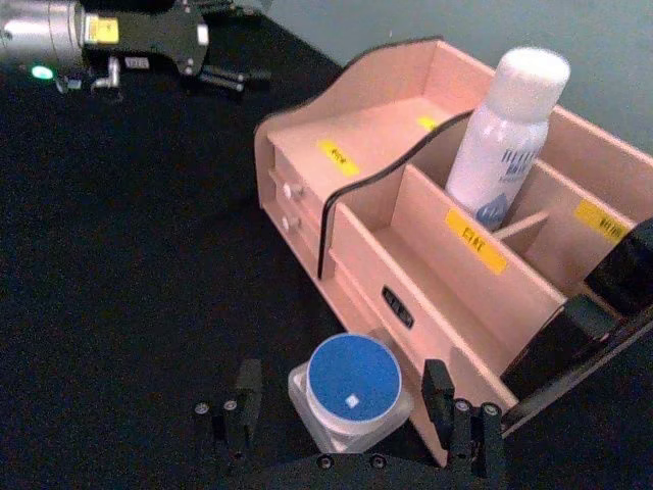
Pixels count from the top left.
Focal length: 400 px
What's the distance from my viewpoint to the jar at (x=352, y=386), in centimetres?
About 22.0 cm
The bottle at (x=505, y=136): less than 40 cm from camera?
Yes
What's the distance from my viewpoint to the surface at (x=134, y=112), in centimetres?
About 48.9 cm
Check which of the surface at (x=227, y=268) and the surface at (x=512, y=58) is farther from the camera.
The surface at (x=227, y=268)
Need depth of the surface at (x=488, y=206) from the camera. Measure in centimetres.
About 25.0 cm
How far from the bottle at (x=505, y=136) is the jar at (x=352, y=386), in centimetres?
About 16.0 cm
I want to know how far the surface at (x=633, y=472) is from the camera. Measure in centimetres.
About 25.4 cm
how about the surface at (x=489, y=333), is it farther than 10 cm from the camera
Yes
